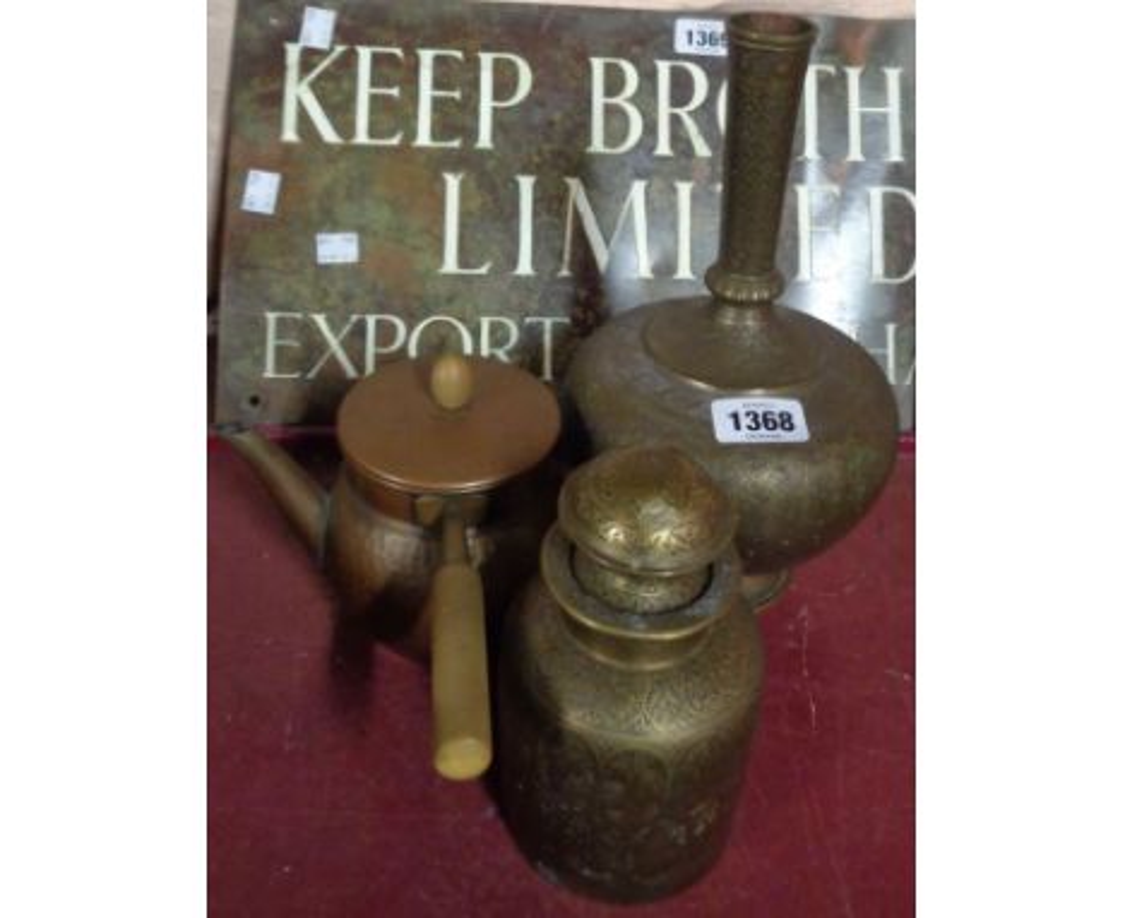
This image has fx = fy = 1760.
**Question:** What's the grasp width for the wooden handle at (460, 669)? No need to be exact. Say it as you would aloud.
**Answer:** two centimetres

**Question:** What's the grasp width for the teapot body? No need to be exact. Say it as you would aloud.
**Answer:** nine centimetres

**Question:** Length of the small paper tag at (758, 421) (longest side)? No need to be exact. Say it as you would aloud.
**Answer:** four centimetres

